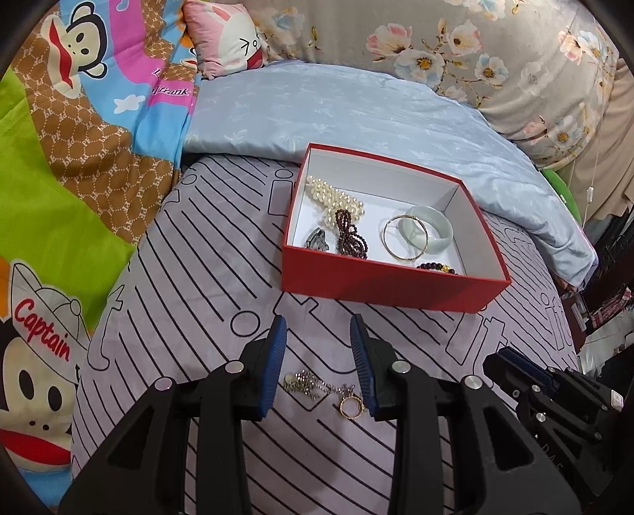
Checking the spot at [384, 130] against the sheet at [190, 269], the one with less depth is the sheet at [190, 269].
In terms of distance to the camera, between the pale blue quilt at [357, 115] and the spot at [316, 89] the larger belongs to the spot at [316, 89].
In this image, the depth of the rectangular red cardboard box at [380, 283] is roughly 20.1 cm.
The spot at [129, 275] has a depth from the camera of 20.4 cm.
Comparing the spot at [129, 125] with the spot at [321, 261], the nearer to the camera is the spot at [321, 261].
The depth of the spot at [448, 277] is 18.5 cm.
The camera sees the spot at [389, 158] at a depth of 29.8 cm.
